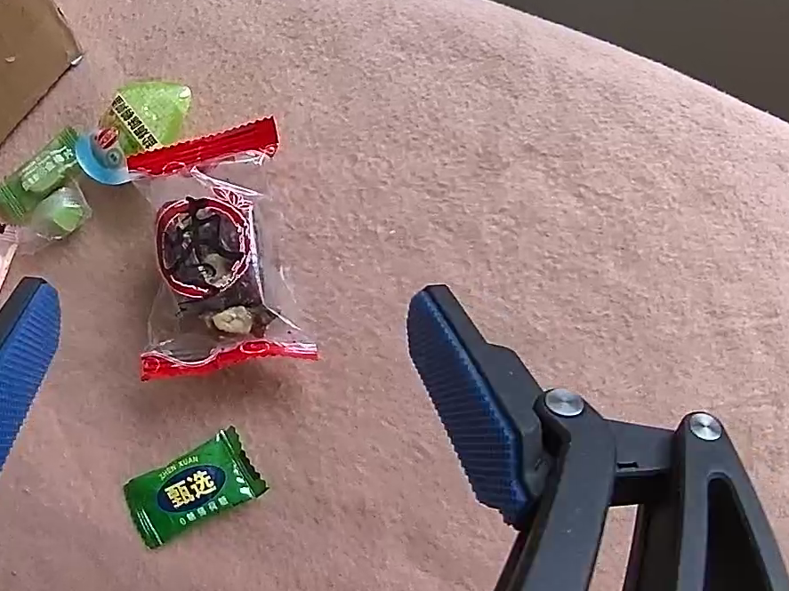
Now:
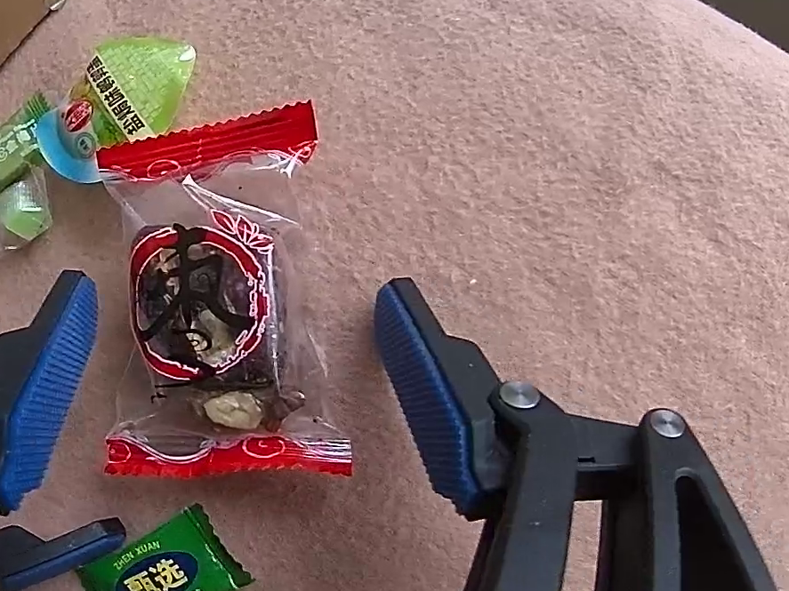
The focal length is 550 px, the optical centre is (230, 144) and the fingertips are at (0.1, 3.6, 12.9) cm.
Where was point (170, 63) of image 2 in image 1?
[173, 99]
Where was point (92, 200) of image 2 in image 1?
[118, 198]
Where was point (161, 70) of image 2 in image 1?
[167, 104]
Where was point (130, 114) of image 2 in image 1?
[146, 134]
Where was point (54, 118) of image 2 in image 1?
[89, 140]
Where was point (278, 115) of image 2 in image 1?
[251, 127]
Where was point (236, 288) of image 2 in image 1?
[230, 235]
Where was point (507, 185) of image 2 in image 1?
[413, 168]
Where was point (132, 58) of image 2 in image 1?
[145, 96]
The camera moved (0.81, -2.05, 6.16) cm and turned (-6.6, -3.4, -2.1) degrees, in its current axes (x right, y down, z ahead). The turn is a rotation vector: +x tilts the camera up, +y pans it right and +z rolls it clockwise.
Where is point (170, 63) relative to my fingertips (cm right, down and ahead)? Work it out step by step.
Same point in image 1: (173, 99)
Lens distortion: small
Corrected for the turn = (173, 99) rotated by (6.6, 3.4, 2.1) degrees = (208, 33)
Parallax in x = 208 - 170 = 38 px
Pixels from centre = 208 - 230 = -22 px
Depth = (focal length * move right - pixels from centre * move ahead) / parallax = (550 * 0.81 - (-22) * 6.16) / 38 = (445.5 - (-135.52)) / 38 = 581.02 / 38 = 15.3 cm
Right of the camera = (x - centre x) * depth / focal length = (170 - 230) * 15.3 / 550 = -1.7 cm
Down from the camera = (y - centre y) * depth / focal length = (63 - 144) * 15.3 / 550 = -2.3 cm
Offset = (right, down, depth) - fingertips = (-1.7, -2.3, 15.3) - (0.1, 3.6, 12.9) = (-1.8, -5.9, 2.4) cm
Between the fingers? no
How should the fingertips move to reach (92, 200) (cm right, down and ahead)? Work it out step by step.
Same point in image 1: (118, 198)
Lens distortion: small
Corrected for the turn = (118, 198) rotated by (6.6, 3.4, 2.1) degrees = (151, 131)
Parallax in y = 131 - 200 = -69 px
Pixels from centre = 131 - 144 = -13 px
Depth = (focal length * move down - pixels from centre * move ahead) / parallax = (550 * (-2.05) - (-13) * 6.16) / (-69) = (-1127.5 - (-80.08)) / (-69) = -1047.42 / (-69) = 15.2 cm
Right of the camera = (x - centre x) * depth / focal length = (92 - 230) * 15.2 / 550 = -3.8 cm
Down from the camera = (y - centre y) * depth / focal length = (200 - 144) * 15.2 / 550 = 1.5 cm
Offset = (right, down, depth) - fingertips = (-3.8, 1.5, 15.2) - (0.1, 3.6, 12.9) = (-3.9, -2.1, 2.3) cm
Between the fingers? no
